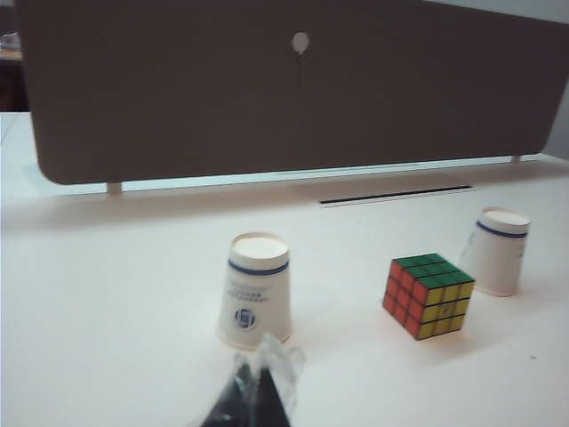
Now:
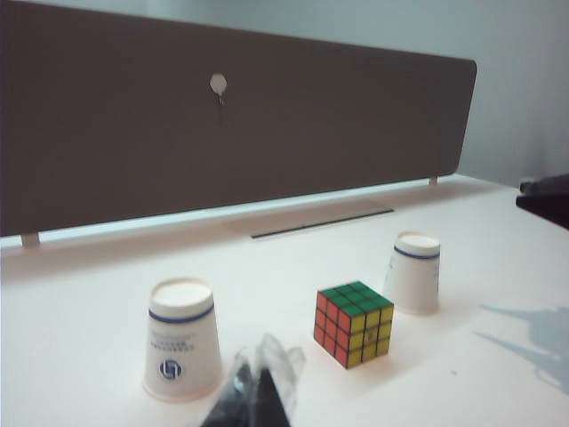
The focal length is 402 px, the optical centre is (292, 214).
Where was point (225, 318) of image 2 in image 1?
[296, 277]
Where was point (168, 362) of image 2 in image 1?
[243, 311]
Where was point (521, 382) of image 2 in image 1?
out of view
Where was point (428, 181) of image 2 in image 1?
[511, 159]
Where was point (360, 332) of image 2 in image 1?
[435, 304]
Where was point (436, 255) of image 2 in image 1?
[524, 235]
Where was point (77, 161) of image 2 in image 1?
[160, 115]
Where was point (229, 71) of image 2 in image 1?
[313, 29]
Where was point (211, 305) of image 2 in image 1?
[286, 261]
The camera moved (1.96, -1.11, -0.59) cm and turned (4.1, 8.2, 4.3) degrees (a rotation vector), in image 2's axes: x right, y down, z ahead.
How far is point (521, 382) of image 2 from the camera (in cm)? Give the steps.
Same point in image 1: out of view, so can't triangulate
Depth ≈ 38.9 cm
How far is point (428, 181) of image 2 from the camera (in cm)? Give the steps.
Same point in image 1: (511, 159)
Lens distortion: small
Without the rotation = (511, 159) rotated by (-4.1, -8.2, -4.3) degrees = (437, 178)
Shift in x = 437 - 428 = 9 px, too small to triangulate
Depth ≈ 119.0 cm
